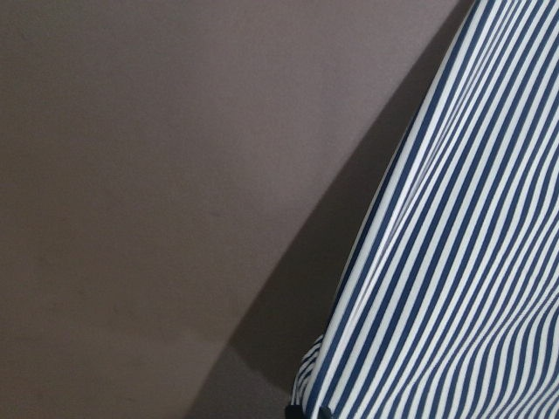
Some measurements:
Could you estimate how far the surface at (273,57) is from the camera?
about 7.4 inches
Now find how far the surface at (179,42) is from the surface at (55,79).
about 2.2 inches
How far back from the lens is the surface at (395,156)?
about 7.3 inches
Estimate how far from the lens the surface at (179,42) is.
about 7.1 inches
Let me check the distance from the surface at (395,156) to the surface at (394,125).
about 0.8 inches
What's the camera's distance to the surface at (55,79)?
about 6.8 inches
What's the depth to the surface at (394,125)?
about 7.7 inches
